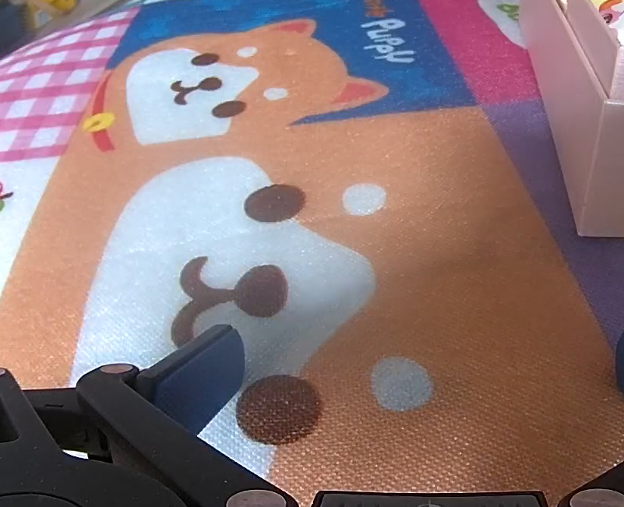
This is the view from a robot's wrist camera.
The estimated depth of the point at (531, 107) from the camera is 9.6 inches.
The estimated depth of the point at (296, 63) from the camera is 11.9 inches.
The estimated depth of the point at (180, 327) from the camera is 6.9 inches.
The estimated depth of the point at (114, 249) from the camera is 8.1 inches.
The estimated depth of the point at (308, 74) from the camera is 11.4 inches.
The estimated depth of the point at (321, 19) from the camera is 13.5 inches.
